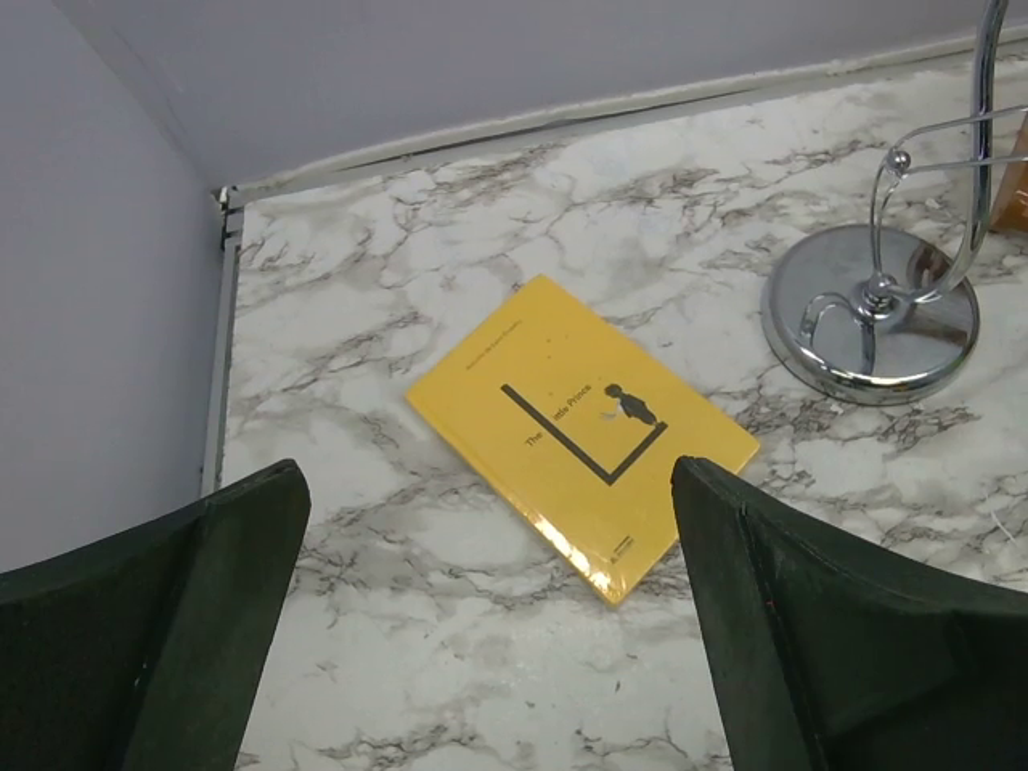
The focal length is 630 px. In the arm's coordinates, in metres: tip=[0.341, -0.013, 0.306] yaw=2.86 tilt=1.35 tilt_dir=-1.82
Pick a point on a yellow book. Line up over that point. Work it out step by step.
Yellow book: at (575, 426)
Spot straight below the gripper: (566, 627)
Offset right in the picture ~ 0.014 m
Offset up in the picture ~ 0.133 m
Picture right, in the arm's axes = (cos(yaw), sin(yaw)) = (cos(2.86), sin(2.86)) = (-0.961, 0.278)
Picture up, in the arm's axes = (-sin(yaw), cos(yaw)) = (-0.278, -0.961)
Move = offset right * picture right + offset up * picture up = 0.014 * (-0.961, 0.278) + 0.133 * (-0.278, -0.961) = (-0.050, -0.124) m
Goal = tip + move = (0.341, -0.013) + (-0.050, -0.124) = (0.291, -0.137) m
Distance to move = sqrt((-0.050)**2 + (-0.124)**2) = 0.134 m
Lined up to begin with (within 0.02 m)? 0.134 >= 0.02, so no
